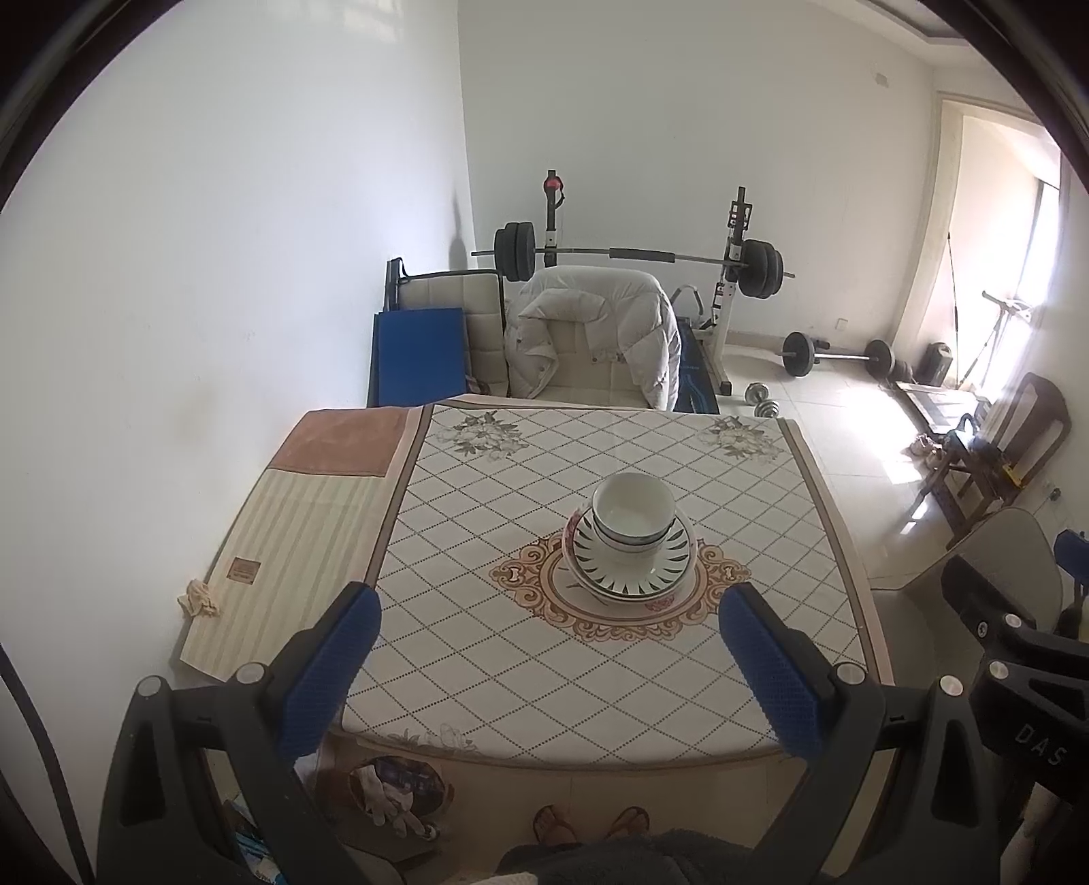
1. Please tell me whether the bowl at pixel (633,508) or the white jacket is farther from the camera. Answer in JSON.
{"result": "white jacket"}
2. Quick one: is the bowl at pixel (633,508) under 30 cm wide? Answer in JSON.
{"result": true}
